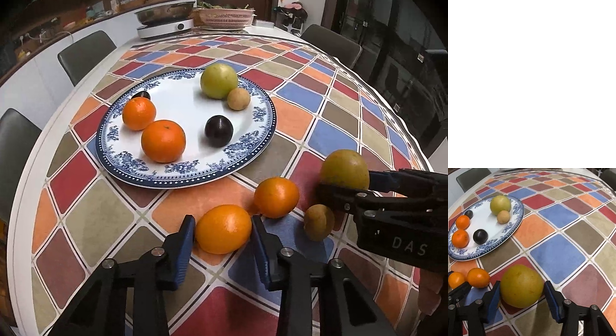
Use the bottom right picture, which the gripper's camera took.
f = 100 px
Operator: What's the camera-distance offset of the point at (480, 277) beyond the large yellow-green citrus at (521, 285), in m? Answer in JSON.
Robot: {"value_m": 0.030}
Operator: Between the point at (516, 271) and the point at (479, 268), which is further from where the shot was taken? Answer in JSON.
Robot: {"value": "point at (479, 268)"}
Operator: I'd like the distance from the camera to the point at (450, 203). (Unit: m) Answer in JSON.
Robot: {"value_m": 0.670}
Operator: Check which of the point at (485, 250) and the point at (495, 292) is farther from the camera. Answer in JSON.
Robot: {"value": "point at (485, 250)"}
Operator: how far away is the point at (502, 330) from the camera in this shot
(Unit: m) Answer in JSON.
Robot: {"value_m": 0.098}
